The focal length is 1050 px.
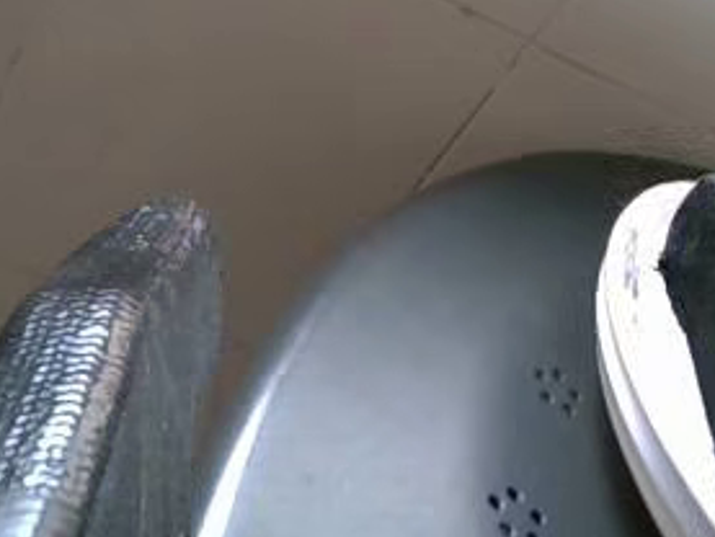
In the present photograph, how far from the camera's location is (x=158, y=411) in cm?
7.6

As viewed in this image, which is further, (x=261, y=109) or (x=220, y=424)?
(x=261, y=109)

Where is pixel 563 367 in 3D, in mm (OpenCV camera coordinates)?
(61, 29, 314)

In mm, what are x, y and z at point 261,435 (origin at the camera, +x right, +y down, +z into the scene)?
(-21, 36, 237)

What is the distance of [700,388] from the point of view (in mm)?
101

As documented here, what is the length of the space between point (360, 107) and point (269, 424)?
273mm

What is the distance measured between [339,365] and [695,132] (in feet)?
1.032

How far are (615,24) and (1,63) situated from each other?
0.277 metres

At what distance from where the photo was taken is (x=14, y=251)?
1.772 ft

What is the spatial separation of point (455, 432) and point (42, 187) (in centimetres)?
31.1

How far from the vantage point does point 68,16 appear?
447 mm

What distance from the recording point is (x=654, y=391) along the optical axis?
0.940 feet

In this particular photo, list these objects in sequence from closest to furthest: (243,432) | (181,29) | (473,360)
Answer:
1. (243,432)
2. (473,360)
3. (181,29)

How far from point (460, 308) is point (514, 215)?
68 millimetres

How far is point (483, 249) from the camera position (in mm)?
339

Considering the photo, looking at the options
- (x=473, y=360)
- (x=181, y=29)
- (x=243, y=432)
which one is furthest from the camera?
(x=181, y=29)

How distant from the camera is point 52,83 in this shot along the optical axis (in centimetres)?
47.0

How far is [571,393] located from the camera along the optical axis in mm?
308

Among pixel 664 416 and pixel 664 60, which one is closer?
pixel 664 416

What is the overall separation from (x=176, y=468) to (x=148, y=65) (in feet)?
1.332

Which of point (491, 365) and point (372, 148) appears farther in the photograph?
point (372, 148)

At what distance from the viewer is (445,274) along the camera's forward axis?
31.7 cm

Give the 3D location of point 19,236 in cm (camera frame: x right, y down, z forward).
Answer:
(-17.2, -1.7, 53.3)
